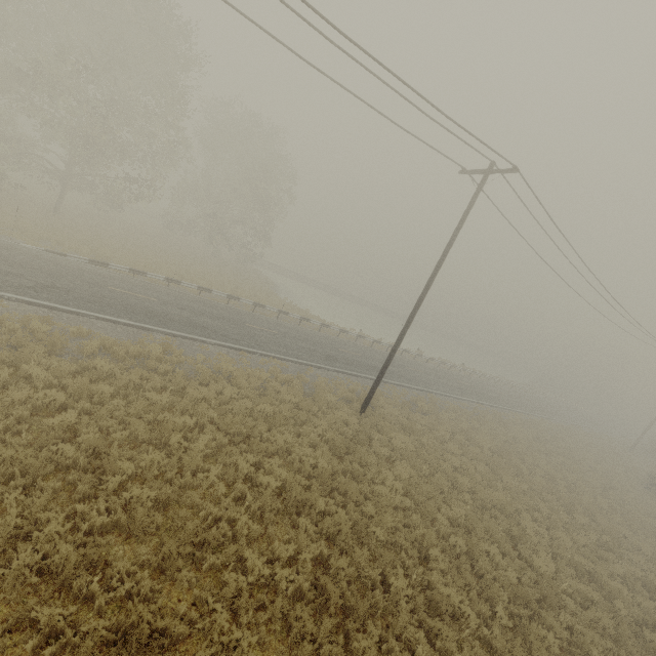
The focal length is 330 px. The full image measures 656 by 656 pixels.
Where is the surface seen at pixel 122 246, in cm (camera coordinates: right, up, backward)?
(-1609, 638, -2567)

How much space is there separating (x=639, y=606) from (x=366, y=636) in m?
11.2

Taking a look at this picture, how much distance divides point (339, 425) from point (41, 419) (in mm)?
9538

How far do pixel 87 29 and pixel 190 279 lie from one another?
1818cm

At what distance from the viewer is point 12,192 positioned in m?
26.4

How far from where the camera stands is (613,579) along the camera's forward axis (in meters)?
12.1

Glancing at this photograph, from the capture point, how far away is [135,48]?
24844 mm

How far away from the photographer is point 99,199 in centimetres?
3084

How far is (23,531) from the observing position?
18.4 feet

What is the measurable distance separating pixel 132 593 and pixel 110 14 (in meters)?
31.4

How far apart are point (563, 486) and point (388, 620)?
50.8 feet

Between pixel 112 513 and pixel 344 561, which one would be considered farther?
pixel 344 561

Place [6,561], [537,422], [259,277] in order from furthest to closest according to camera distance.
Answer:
[259,277] → [537,422] → [6,561]

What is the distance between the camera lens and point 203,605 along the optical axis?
5.80 meters

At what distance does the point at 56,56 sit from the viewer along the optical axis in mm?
17734

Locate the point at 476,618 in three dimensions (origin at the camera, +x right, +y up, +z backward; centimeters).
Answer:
(342, -671, -757)

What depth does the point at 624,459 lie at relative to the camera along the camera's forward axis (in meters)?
31.5

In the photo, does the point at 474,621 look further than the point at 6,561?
Yes

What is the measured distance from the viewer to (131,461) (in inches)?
313

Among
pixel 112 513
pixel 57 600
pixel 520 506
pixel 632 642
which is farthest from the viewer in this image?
pixel 520 506

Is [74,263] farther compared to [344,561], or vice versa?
[74,263]
